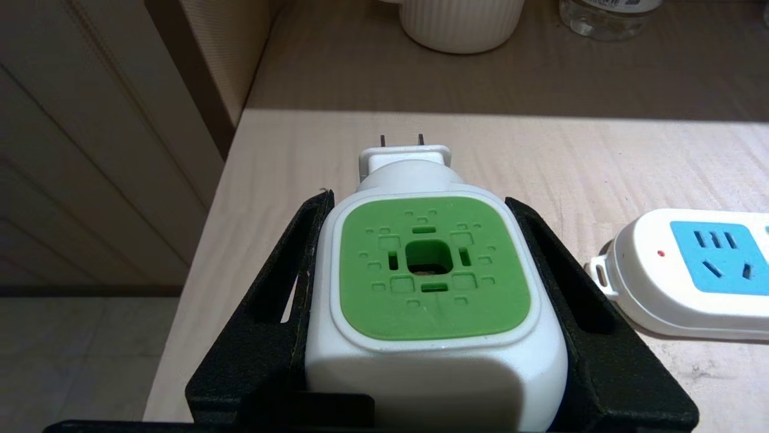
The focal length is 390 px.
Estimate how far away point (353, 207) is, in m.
0.094
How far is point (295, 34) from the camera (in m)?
0.297
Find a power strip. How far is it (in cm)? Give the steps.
Location: (682, 269)
Endpoints: (675, 335), (681, 209)
Apparent span = sqrt((681 - 675)^2 + (335 - 209)^2) = 126 px
Physical span: about 5.5 cm
Depth = focal length * physical span / apparent span = 390 * 5.5 / 126 = 17.0 cm
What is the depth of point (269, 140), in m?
0.235
